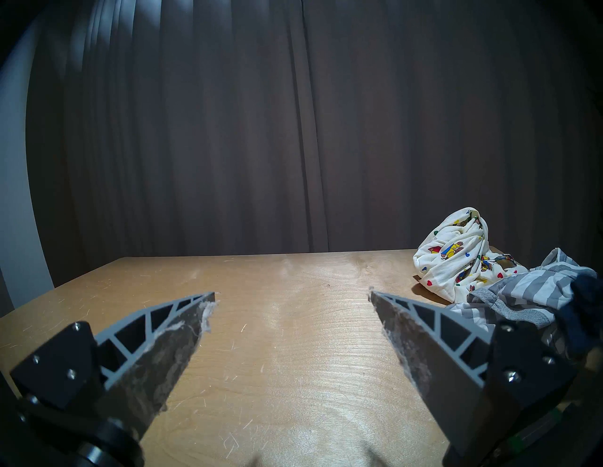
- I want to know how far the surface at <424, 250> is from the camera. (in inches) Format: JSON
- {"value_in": 15.0}
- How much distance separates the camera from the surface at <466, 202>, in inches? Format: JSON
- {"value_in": 39.2}
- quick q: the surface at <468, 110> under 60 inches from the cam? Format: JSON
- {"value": true}
